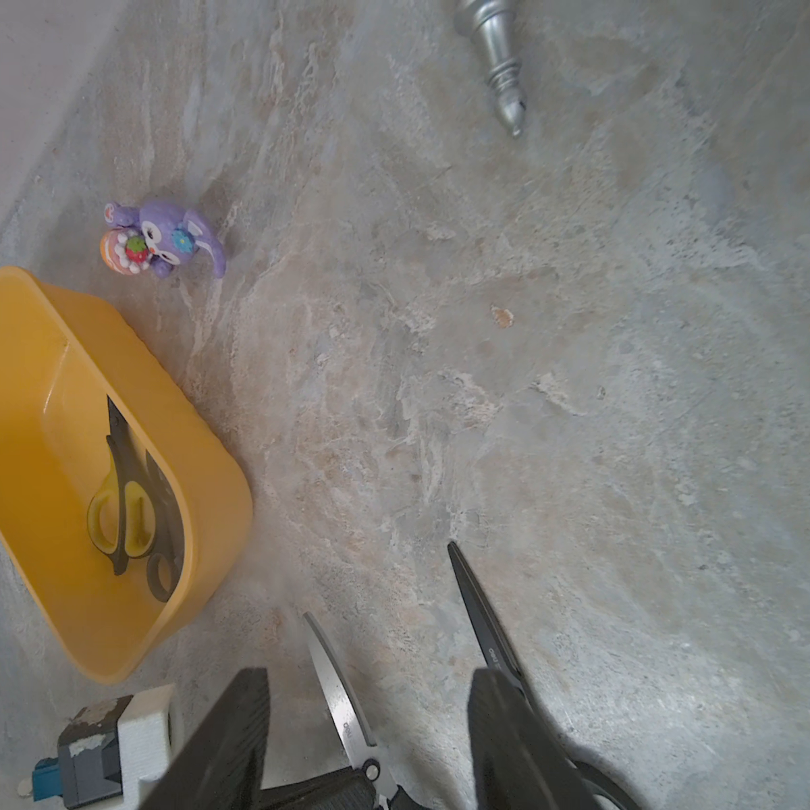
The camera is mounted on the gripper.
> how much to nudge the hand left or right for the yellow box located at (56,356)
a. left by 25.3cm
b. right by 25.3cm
a
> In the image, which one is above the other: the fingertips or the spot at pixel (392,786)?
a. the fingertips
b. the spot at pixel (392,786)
a
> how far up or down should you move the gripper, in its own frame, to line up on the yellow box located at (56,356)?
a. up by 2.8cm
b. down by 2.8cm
b
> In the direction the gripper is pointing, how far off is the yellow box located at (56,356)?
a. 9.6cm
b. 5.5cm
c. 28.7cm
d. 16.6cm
c
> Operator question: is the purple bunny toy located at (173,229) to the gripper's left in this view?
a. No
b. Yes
b
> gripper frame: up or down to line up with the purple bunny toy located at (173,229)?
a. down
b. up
b
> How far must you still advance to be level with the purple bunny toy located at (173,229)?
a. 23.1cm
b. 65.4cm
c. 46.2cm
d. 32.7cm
a
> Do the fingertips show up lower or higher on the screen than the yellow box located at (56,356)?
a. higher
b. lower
b
